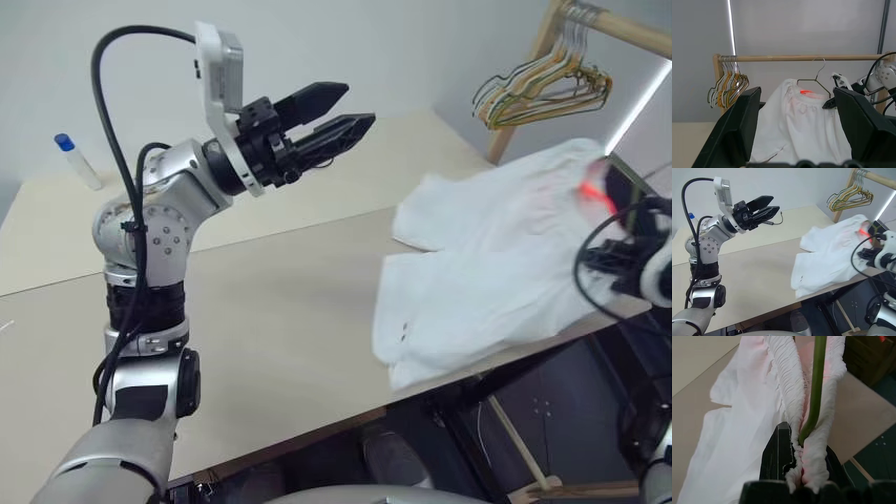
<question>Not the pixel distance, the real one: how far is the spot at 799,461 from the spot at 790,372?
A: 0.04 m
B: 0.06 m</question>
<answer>B</answer>
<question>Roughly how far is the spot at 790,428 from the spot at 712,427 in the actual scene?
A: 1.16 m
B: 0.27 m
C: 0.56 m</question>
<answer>B</answer>
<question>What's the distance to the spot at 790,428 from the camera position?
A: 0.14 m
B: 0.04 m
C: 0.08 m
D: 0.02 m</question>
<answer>C</answer>
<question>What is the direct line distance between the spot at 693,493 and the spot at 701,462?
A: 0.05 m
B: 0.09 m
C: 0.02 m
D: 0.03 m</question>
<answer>A</answer>
